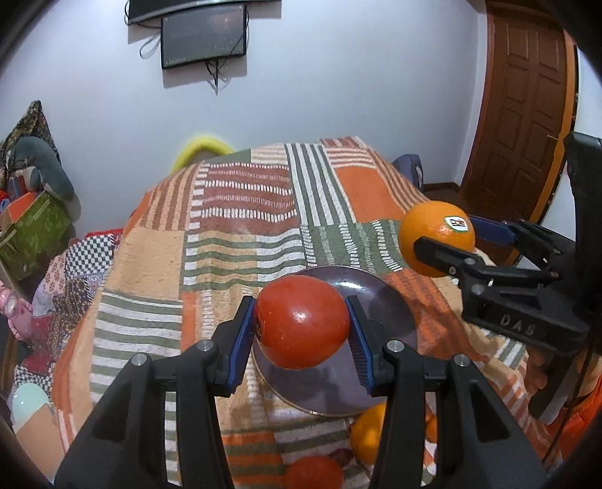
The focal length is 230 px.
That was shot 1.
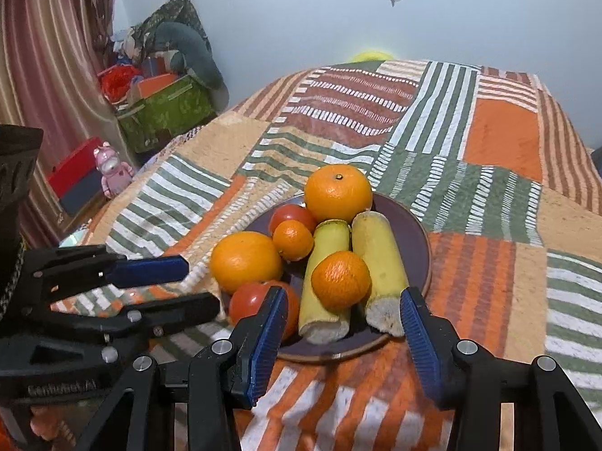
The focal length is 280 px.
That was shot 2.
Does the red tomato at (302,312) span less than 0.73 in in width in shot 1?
no
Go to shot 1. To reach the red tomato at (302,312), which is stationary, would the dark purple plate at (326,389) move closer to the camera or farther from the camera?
closer
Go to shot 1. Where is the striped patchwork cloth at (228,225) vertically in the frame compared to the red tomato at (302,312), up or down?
up
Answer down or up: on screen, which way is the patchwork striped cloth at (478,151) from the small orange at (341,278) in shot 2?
up
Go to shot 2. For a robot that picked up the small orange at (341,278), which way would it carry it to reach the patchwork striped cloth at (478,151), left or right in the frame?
right
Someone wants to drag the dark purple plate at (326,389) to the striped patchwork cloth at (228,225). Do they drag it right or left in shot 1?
left
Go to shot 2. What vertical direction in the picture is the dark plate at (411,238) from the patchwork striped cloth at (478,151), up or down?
down
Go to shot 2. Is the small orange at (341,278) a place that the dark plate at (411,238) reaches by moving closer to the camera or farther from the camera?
closer
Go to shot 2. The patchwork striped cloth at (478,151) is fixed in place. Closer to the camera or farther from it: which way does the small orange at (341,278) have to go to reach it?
farther
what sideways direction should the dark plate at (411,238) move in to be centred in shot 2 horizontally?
left
